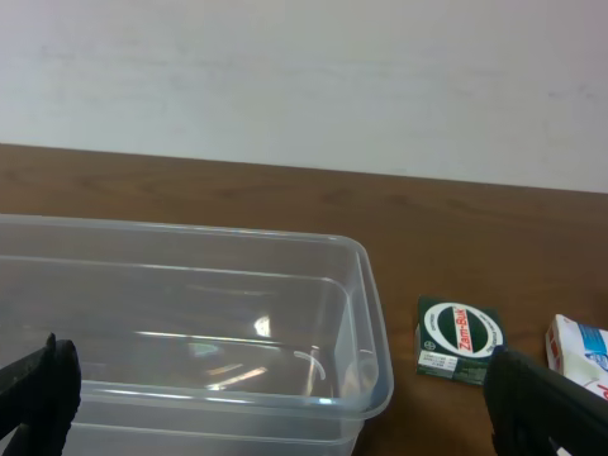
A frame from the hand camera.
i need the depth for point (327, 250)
About 0.270 meters.
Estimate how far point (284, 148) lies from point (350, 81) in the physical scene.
About 0.129 meters.
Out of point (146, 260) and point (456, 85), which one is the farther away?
Point (456, 85).
